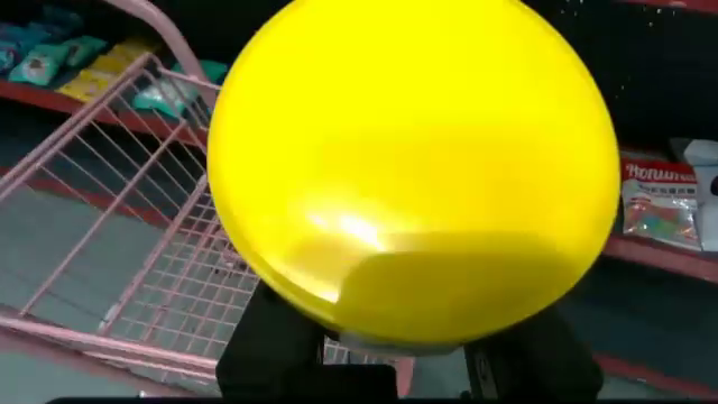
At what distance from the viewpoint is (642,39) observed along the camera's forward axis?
657 millimetres

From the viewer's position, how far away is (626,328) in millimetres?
961

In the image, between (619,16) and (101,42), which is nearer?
(619,16)

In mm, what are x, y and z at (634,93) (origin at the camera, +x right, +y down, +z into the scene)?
(560, -242, 734)

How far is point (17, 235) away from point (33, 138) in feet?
1.15

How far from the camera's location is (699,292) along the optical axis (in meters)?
1.01

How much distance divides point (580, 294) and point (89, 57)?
1460 mm

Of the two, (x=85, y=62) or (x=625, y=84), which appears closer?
(x=625, y=84)

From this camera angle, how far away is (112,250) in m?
1.24

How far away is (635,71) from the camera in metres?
0.70

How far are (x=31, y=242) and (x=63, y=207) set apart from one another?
5.95 inches

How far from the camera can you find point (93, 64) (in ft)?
2.99

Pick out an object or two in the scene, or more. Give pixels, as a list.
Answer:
- yellow lid [415, 168]

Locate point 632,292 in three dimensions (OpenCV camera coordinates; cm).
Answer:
(76.0, 22.2, 100.9)

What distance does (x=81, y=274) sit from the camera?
1.21 meters

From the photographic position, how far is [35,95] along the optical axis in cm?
88.4

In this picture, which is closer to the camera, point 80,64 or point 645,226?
point 645,226

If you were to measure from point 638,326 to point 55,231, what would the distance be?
1861 mm
